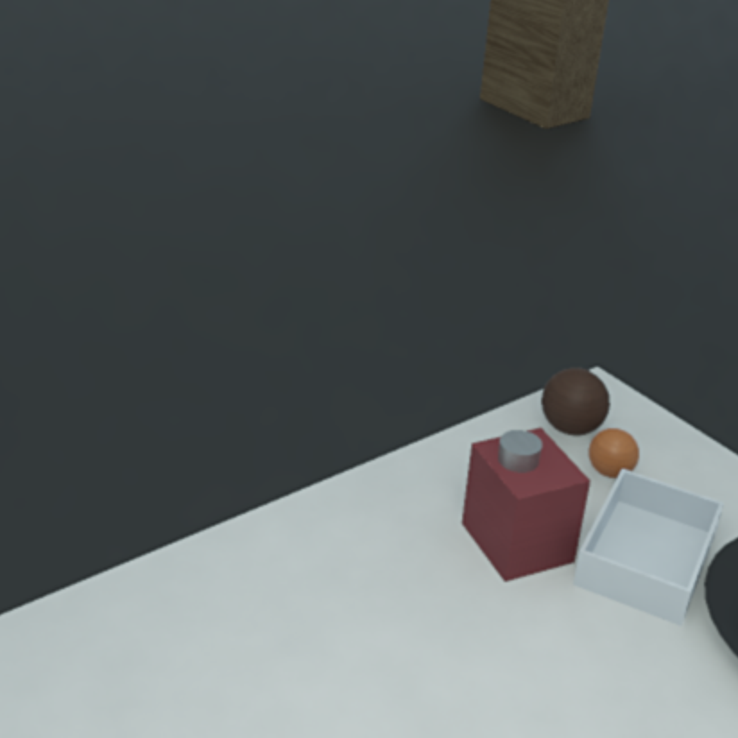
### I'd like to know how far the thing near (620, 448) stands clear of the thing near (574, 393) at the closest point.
Around 1.4 centimeters

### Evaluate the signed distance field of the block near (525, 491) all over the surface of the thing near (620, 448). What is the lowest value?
Around 6.5 centimeters

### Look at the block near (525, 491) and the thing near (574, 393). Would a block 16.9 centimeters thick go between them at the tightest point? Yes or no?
No

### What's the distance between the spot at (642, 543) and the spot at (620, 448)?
Around 7.9 centimeters

